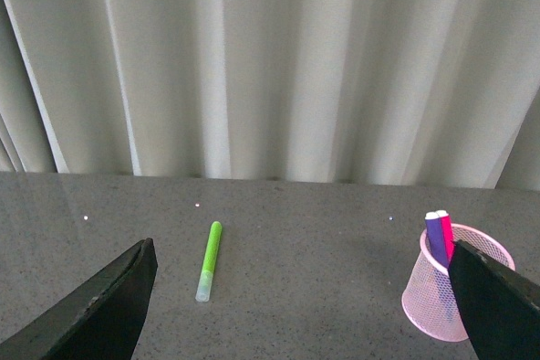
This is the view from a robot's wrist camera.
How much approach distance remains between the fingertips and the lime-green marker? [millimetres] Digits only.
235

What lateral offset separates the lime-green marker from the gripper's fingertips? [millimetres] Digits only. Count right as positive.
-82

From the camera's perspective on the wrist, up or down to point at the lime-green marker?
down

